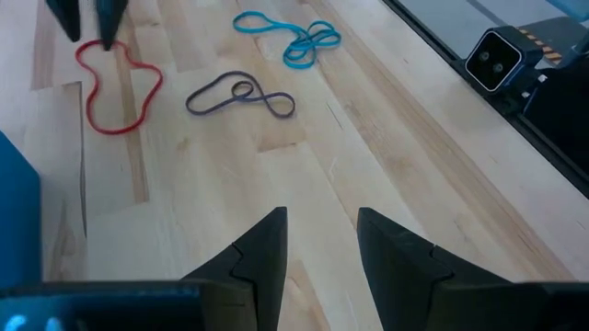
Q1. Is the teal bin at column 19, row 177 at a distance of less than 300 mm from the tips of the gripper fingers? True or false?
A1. True

